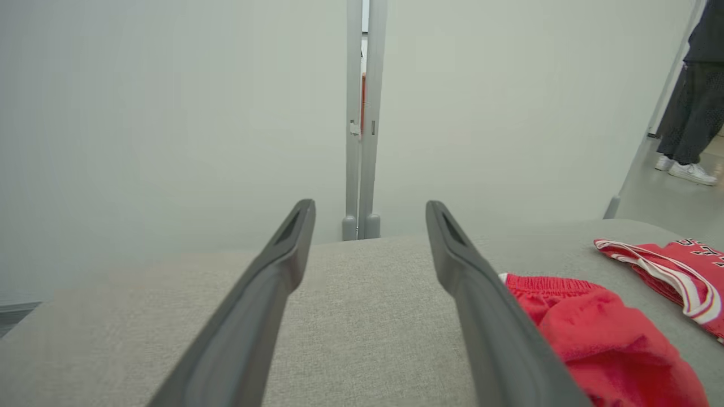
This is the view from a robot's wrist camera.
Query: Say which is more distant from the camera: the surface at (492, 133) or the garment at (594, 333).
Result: surface at (492, 133)
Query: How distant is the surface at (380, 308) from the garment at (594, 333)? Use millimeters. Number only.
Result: 193
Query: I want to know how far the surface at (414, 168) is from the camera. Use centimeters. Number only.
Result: 75.5
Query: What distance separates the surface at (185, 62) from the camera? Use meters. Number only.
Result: 0.537
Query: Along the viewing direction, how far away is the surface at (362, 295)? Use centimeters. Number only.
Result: 32.8
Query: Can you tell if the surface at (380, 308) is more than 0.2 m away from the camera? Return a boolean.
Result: true
